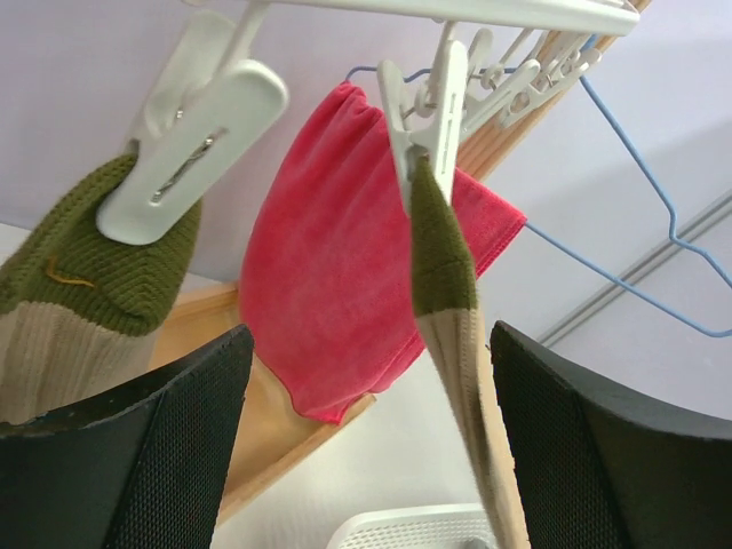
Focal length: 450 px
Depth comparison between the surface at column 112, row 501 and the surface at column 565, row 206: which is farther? surface at column 565, row 206
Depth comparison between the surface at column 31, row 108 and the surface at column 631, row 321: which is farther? surface at column 631, row 321
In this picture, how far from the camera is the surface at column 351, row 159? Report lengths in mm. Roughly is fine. 451
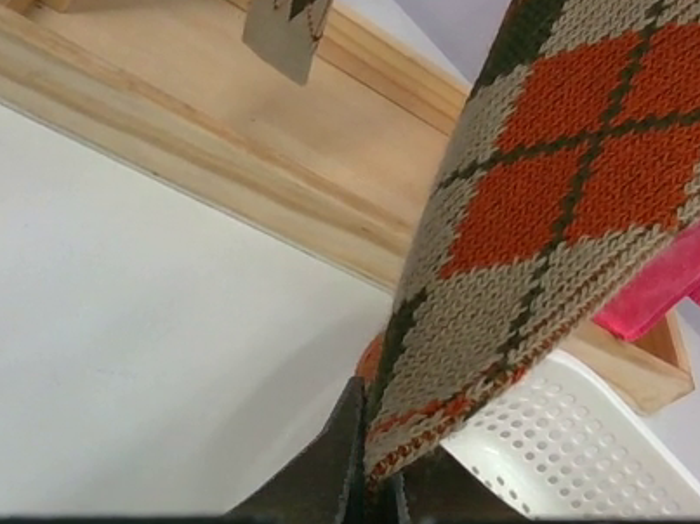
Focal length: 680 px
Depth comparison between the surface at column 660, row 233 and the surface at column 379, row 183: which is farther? surface at column 379, row 183
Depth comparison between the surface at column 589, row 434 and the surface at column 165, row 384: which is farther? surface at column 589, row 434
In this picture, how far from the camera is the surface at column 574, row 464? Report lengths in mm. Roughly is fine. 420
